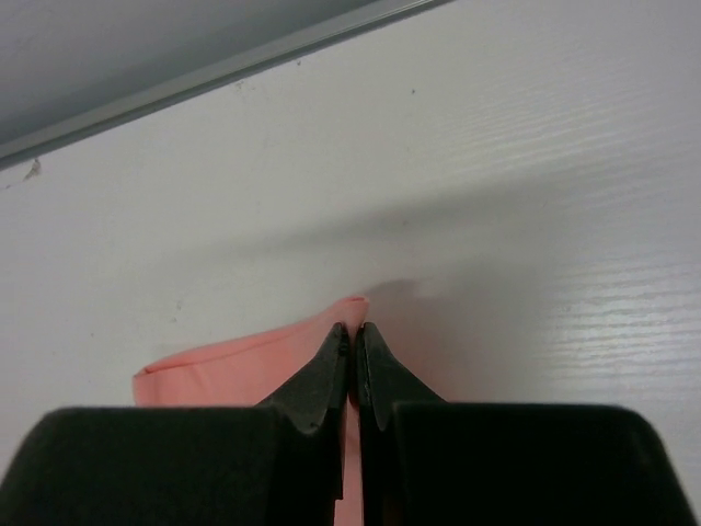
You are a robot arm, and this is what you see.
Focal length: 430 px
Distance from camera to the spot at pixel (358, 351): does it exceed 8.3 cm?
A. Yes
B. No
Answer: A
Distance from camera to the spot at pixel (277, 224): does it exceed 11 cm?
A. Yes
B. No
Answer: A
Distance from camera to the spot at pixel (612, 281): does it exceed 7 cm?
A. Yes
B. No
Answer: A
Distance from camera to the spot at pixel (559, 43): does it exceed 10 cm?
A. No
B. Yes
Answer: B
Distance from camera to the spot at pixel (188, 75): does it exceed 12 cm?
A. No
B. Yes
Answer: B
Distance from camera to the spot at pixel (498, 30): does it exceed 30 cm?
A. No
B. Yes
Answer: A
Camera distance of the spot at pixel (230, 258)?
A. 6.2 cm
B. 12.0 cm
C. 45.3 cm
D. 23.3 cm
Answer: D
